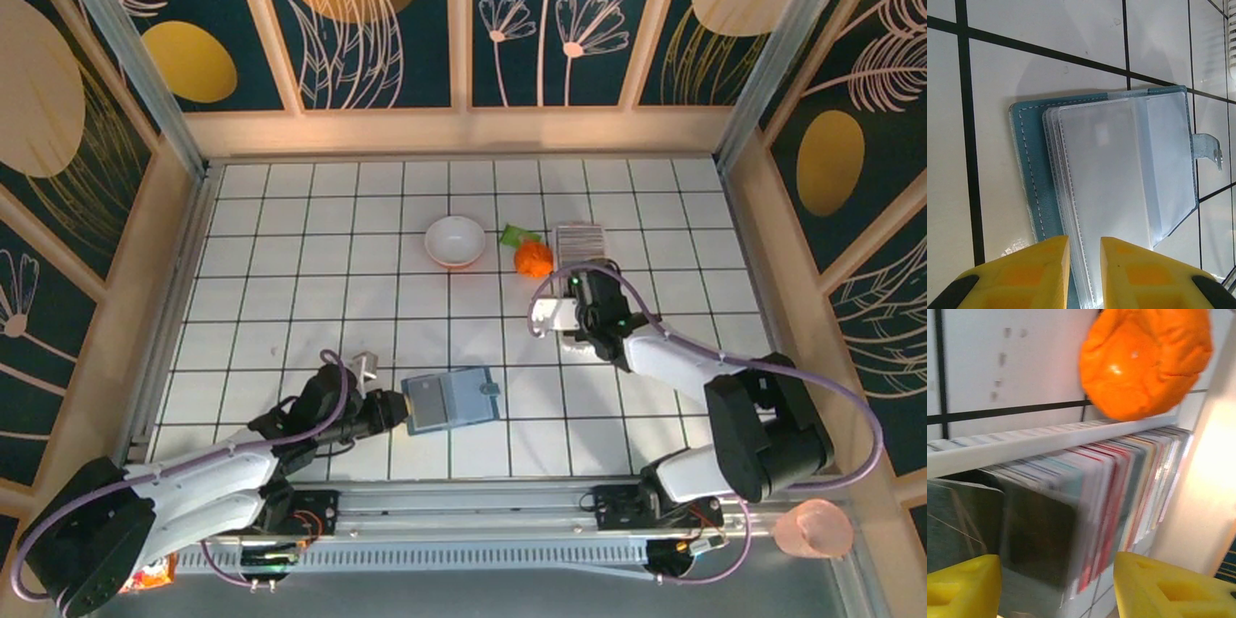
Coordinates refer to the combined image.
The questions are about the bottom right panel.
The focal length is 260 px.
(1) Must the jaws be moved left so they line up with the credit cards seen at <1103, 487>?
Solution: no
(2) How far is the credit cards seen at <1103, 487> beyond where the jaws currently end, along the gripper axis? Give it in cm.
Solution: 3.5 centimeters
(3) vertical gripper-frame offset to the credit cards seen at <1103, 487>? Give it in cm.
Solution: up: 1.2 centimeters
